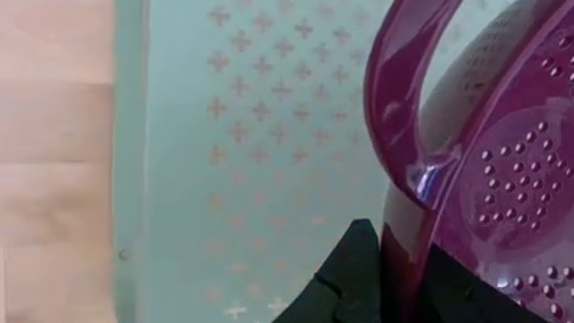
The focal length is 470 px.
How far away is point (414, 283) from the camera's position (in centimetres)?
7.6

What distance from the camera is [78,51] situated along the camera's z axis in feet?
0.935

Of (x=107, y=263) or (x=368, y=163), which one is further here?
(x=107, y=263)

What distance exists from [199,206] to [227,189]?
1.1cm

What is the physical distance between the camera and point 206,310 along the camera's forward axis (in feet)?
0.542

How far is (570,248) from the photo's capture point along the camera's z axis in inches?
5.27

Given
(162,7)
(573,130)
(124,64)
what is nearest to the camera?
(573,130)

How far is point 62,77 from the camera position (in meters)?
0.283

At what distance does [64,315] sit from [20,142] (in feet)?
0.341

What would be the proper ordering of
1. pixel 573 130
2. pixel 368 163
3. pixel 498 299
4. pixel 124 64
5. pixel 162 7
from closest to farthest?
pixel 498 299
pixel 573 130
pixel 162 7
pixel 368 163
pixel 124 64

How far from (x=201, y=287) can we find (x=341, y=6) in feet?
0.374

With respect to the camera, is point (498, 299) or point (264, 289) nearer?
point (498, 299)

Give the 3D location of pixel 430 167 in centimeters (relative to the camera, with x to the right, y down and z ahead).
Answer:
(2.4, 0.1, 7.6)

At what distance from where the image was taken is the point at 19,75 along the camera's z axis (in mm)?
276

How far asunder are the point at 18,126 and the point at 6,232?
0.060 meters

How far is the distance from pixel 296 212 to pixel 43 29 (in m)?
0.198

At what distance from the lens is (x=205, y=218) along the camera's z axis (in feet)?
0.534

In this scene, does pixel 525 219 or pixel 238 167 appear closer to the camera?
pixel 525 219

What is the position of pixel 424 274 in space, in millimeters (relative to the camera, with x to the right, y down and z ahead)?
(23, 19, 76)

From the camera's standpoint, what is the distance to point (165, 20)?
0.155 meters

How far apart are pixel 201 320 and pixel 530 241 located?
11.1 centimetres

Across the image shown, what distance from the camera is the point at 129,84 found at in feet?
0.968

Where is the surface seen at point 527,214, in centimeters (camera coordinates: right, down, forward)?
(7.1, 1.6, 13.0)
